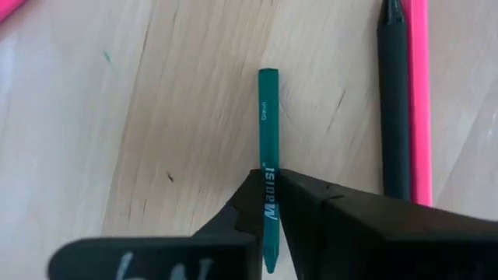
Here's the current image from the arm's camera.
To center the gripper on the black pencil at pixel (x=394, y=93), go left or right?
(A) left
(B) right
(B) right
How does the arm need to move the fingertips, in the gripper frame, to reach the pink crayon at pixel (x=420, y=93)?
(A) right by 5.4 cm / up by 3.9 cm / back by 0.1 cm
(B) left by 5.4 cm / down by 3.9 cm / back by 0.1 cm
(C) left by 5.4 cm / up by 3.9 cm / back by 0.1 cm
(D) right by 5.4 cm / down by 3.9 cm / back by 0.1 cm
(A) right by 5.4 cm / up by 3.9 cm / back by 0.1 cm
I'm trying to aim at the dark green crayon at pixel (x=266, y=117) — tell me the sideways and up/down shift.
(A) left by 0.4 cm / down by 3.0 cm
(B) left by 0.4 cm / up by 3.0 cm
(B) left by 0.4 cm / up by 3.0 cm
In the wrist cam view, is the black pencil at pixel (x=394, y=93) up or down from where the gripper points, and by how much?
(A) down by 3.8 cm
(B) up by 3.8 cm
(B) up by 3.8 cm
